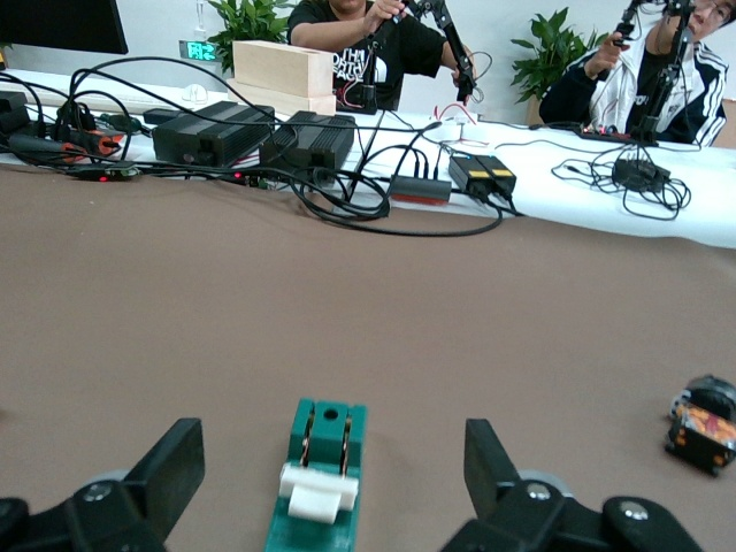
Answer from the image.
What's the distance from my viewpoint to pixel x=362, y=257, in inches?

20.2 in

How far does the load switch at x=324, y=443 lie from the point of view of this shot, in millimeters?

245 mm

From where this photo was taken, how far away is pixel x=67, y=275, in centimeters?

43.5 cm

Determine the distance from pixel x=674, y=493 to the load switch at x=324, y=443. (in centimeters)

23.0 cm

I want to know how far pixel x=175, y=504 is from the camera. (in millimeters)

128 mm

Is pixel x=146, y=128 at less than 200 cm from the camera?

Yes

